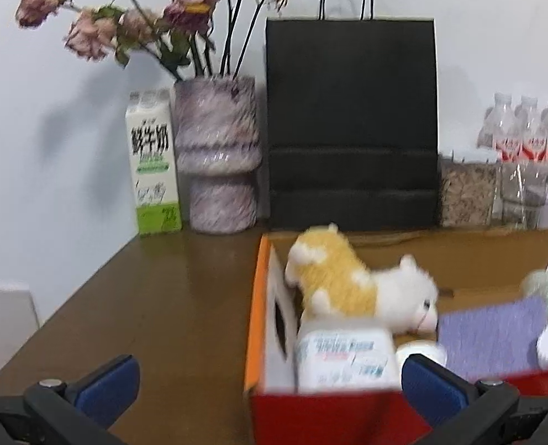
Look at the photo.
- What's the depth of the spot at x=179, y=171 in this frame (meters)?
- approximately 0.659 m
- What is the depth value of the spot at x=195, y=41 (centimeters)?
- approximately 54.1 cm
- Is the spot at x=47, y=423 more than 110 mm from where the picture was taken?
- no
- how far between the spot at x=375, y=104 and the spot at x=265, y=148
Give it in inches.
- approximately 7.5 in
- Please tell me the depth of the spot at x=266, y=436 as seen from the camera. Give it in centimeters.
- approximately 17.7 cm
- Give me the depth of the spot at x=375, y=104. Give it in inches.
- approximately 22.6 in
